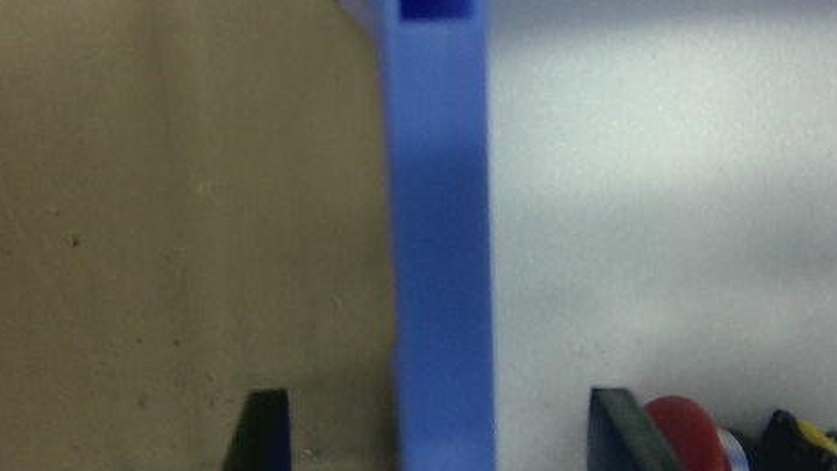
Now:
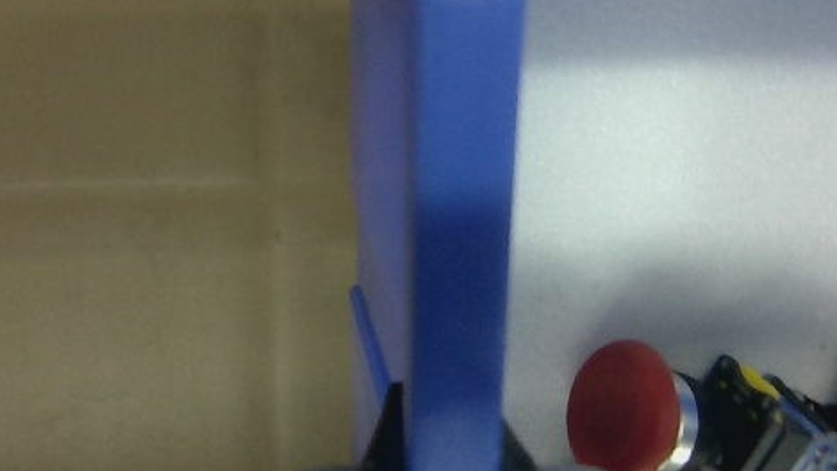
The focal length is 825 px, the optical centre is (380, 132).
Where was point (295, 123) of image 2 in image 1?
out of view
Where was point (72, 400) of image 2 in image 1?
out of view
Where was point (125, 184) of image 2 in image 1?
out of view
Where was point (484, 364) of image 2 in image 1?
moved
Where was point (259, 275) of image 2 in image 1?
out of view
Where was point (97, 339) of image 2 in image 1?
out of view
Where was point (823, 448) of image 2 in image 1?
moved
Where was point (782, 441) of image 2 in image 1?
moved
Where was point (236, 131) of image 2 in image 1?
out of view
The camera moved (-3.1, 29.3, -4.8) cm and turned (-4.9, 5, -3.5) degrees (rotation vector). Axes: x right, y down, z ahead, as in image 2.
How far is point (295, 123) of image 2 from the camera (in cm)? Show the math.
Match in image 1: out of view, so can't triangulate
Depth: about 36.6 cm
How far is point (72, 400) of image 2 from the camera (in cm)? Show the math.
Match in image 1: out of view, so can't triangulate
Depth: about 38.7 cm
